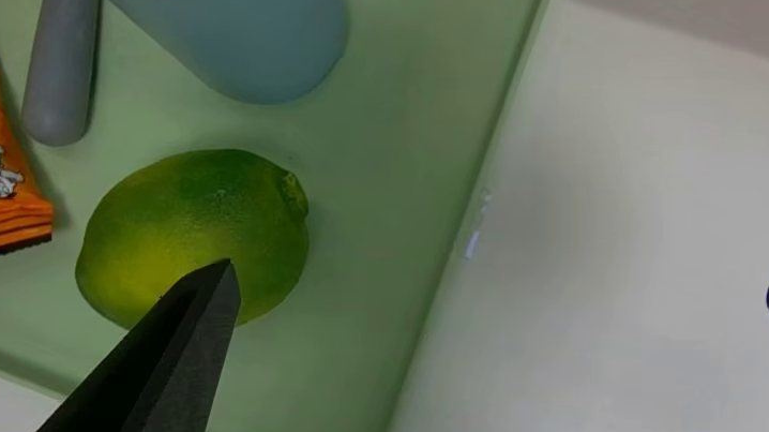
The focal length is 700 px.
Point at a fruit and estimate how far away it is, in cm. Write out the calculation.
Position in the image: (205, 208)
Edge pixels: (84, 241), (307, 235)
Size in the image = √((307 - 84)² + (241 - 235)²) = 223 px
True size ≈ 7.7 cm
Depth = focal length × true size / size in the image = 700 × 7.7 / 223 = 24.2 cm
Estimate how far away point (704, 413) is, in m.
0.273
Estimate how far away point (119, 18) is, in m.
0.301
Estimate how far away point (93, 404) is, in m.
0.084
